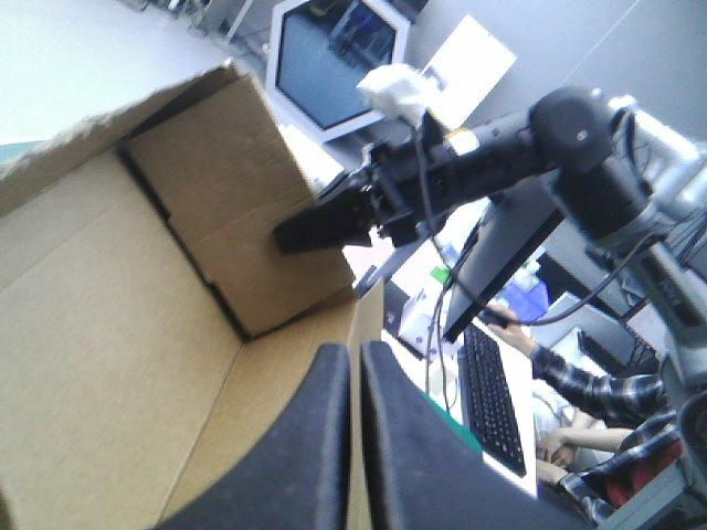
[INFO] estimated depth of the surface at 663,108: 2.347 m
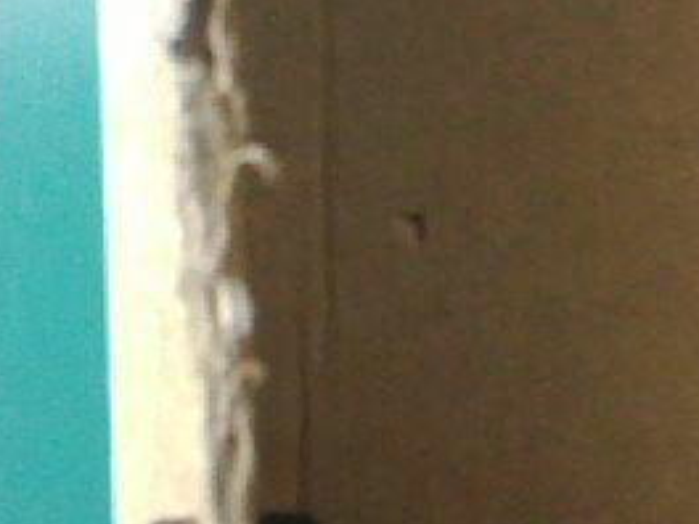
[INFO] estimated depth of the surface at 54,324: 0.536 m
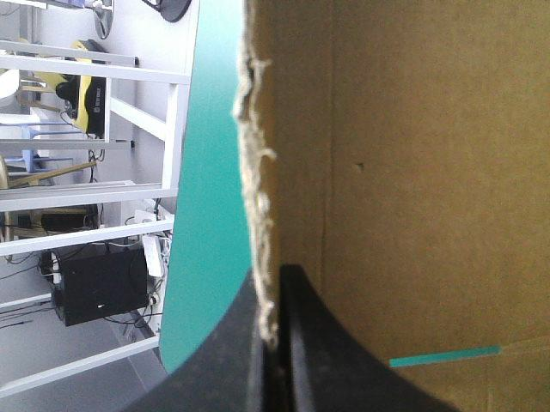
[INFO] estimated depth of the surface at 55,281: 2.420 m
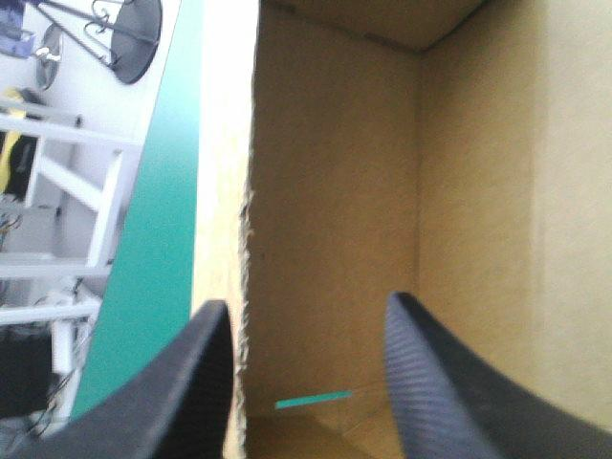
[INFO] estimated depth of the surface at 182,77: 0.650 m
